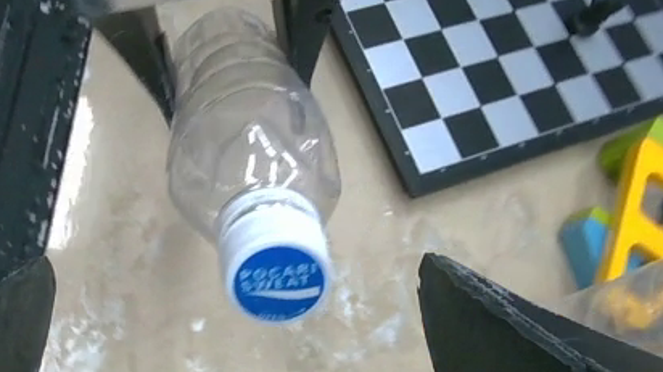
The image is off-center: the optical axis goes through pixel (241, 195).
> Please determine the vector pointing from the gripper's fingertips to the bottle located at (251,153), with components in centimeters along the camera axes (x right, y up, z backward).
[0.5, 3.1, -4.6]
